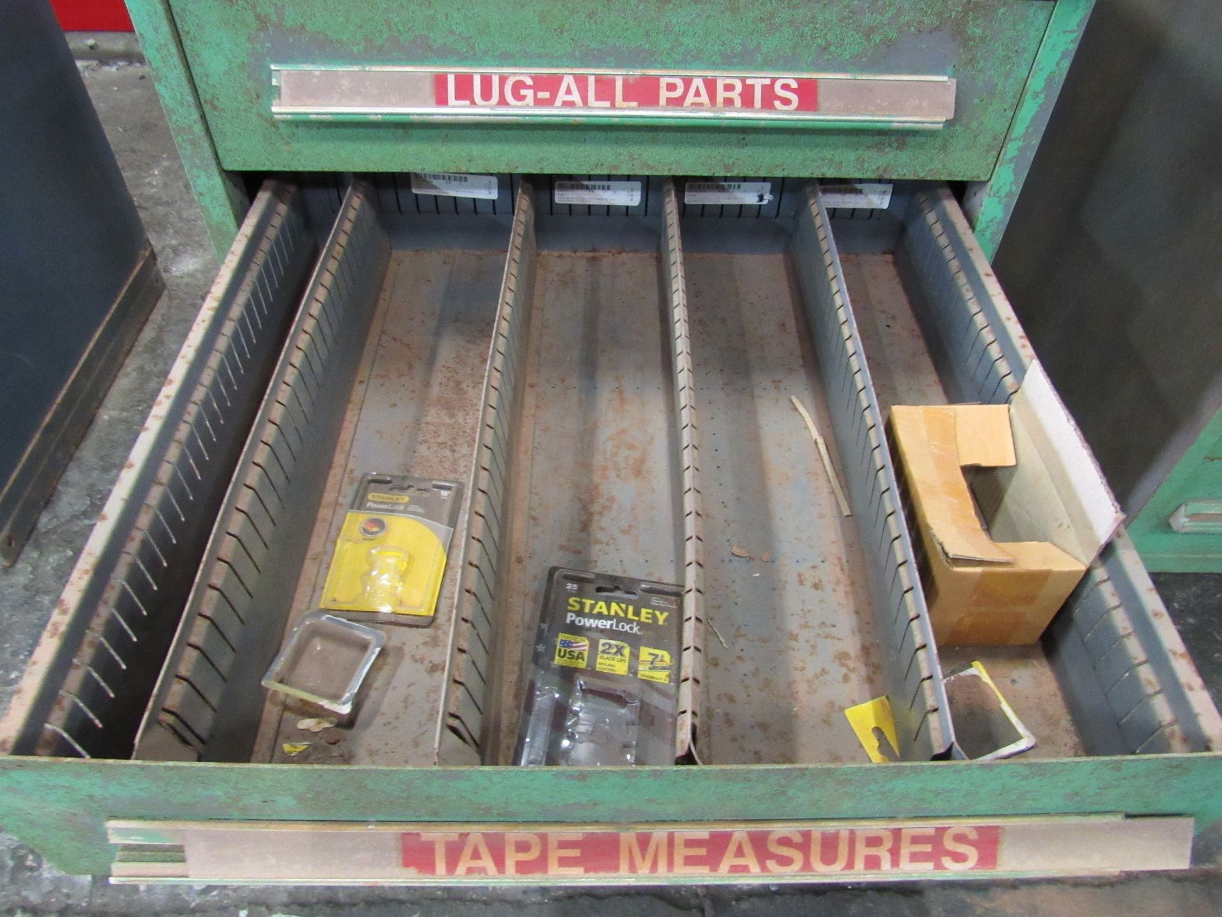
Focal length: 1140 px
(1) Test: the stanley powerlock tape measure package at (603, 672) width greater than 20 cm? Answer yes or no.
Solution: no
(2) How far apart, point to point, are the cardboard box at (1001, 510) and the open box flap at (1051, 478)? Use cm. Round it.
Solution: 8
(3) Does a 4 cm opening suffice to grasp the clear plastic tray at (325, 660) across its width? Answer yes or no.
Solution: no
